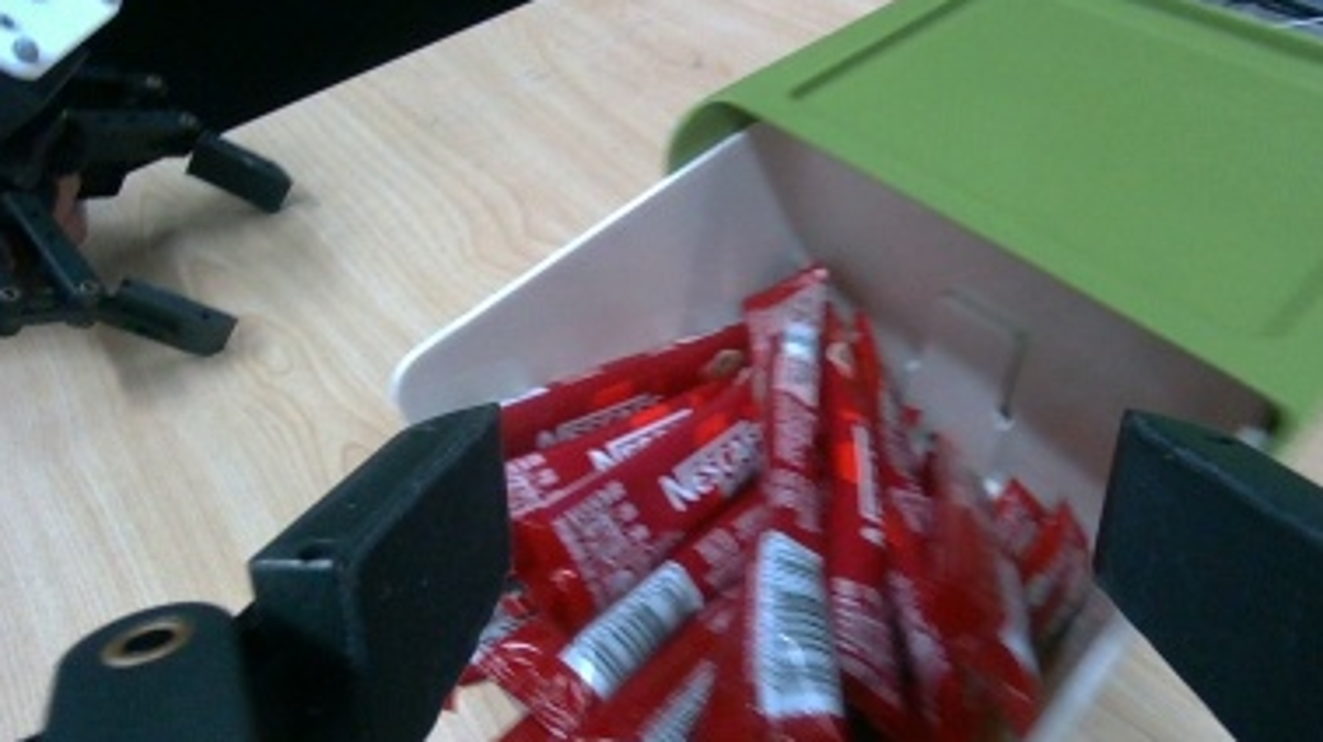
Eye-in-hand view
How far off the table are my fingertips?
The tips are 13.5 centimetres up.
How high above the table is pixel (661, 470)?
Its height is 8.5 centimetres.
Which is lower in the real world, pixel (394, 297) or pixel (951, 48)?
It's pixel (394, 297).
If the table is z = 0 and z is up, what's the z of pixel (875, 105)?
Its height is 12.6 centimetres.
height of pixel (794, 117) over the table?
It's 12.9 centimetres up.
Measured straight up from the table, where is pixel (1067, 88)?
Its height is 12.6 centimetres.
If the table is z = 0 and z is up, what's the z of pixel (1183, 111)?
Its height is 12.6 centimetres.
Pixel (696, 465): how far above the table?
Its height is 8.0 centimetres.
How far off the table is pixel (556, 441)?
It's 8.2 centimetres up.
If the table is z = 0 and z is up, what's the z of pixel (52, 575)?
Its height is 0.0 centimetres.
